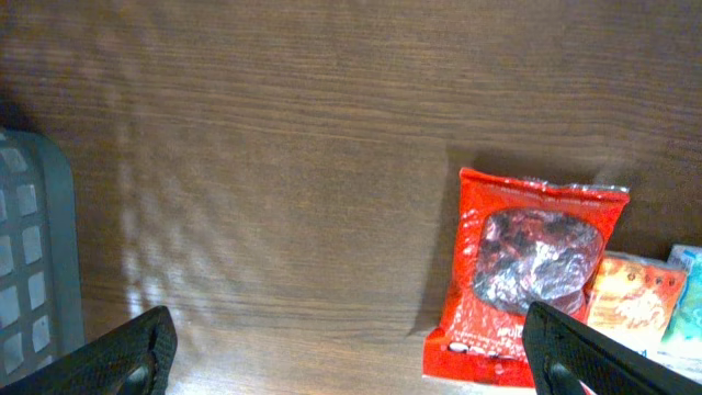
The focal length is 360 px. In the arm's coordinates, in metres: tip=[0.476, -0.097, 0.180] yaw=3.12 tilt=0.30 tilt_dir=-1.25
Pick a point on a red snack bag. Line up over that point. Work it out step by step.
Red snack bag: at (538, 225)
Going straight down, the gripper lands at: (376, 199)
Error right in the picture ≈ 0.111 m
Error up in the picture ≈ -0.010 m
Picture right, in the arm's axes = (cos(yaw), sin(yaw)) = (cos(3.12), sin(3.12)) = (-1.000, 0.022)
Picture up, in the arm's axes = (-sin(yaw), cos(yaw)) = (-0.022, -1.000)
Move = error right * picture right + error up * picture up = 0.111 * (-1.000, 0.022) + (-0.010) * (-0.022, -1.000) = (-0.111, 0.012) m
Target = tip + move = (0.476, -0.097) + (-0.111, 0.012) = (0.365, -0.085) m
Length of the move = sqrt((-0.111)^2 + 0.012^2) = 0.112 m
Lined up before the move (within 0.02 m)? 0.112 >= 0.02, so no
